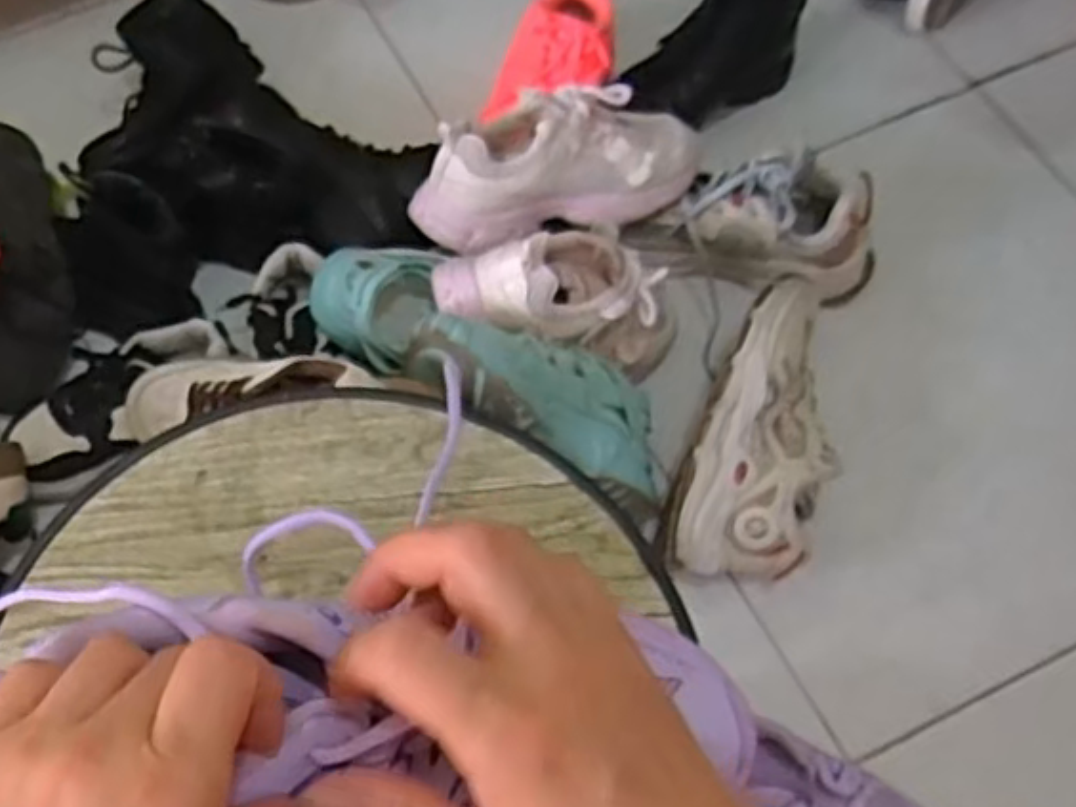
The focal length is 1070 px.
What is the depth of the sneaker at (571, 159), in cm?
87.4
